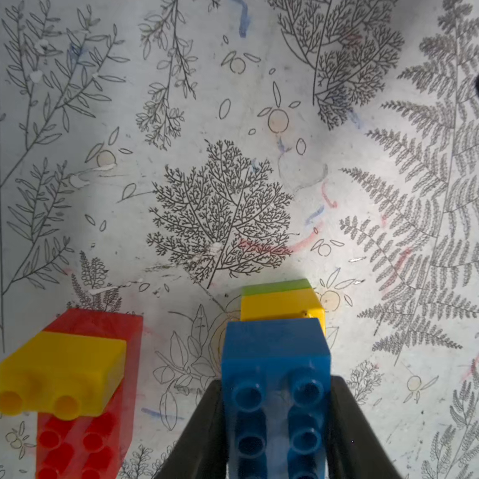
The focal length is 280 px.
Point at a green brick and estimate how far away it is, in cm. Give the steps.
Pixel: (297, 284)
Edges: (242, 291), (308, 283)
Apparent span = √((308 - 242)² + (291 - 283)²) = 66 px
Real span ≈ 3.1 cm
Distance from the camera = focal length × real span / apparent span = 280 × 3.1 / 66 = 13.2 cm
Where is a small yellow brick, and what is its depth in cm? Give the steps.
Pixel: (61, 376)
Edges: (56, 415), (64, 334)
Apparent span = √((64 - 56)² + (415 - 334)²) = 81 px
Real span ≈ 2.6 cm
Distance from the camera = focal length × real span / apparent span = 280 × 2.6 / 81 = 9.0 cm
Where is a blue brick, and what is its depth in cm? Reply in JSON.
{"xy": [274, 360], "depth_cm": 7.8}
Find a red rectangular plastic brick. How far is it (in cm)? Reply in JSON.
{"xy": [83, 446], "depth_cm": 11.3}
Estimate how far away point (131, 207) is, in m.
0.119
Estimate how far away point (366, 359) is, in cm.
14.5
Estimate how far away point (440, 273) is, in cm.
14.0
